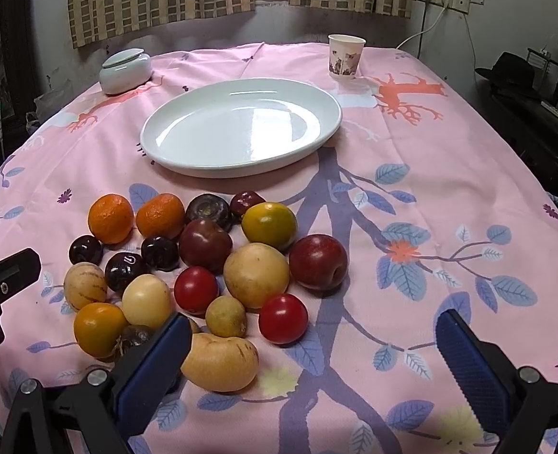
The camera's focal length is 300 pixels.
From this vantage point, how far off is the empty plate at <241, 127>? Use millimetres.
approximately 374 millimetres

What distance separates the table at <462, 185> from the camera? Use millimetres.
approximately 272 millimetres

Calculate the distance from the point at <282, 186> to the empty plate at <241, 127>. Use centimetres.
approximately 13.3 centimetres

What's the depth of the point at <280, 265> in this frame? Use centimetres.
approximately 19.6 centimetres

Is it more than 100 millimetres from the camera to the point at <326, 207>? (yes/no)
yes

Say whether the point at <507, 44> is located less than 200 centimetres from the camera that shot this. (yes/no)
yes

